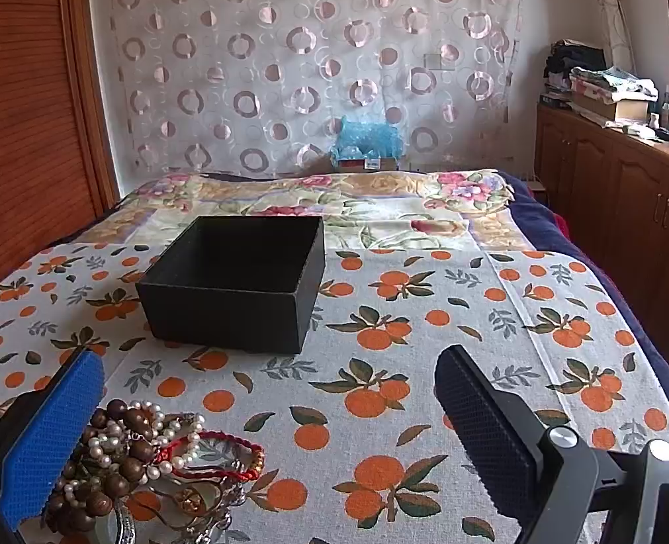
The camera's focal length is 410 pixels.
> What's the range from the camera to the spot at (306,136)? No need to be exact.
Around 212 centimeters
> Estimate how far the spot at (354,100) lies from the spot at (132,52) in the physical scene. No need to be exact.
Around 130 centimeters
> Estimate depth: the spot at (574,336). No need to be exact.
Around 30 centimeters
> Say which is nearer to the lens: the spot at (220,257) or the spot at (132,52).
The spot at (220,257)
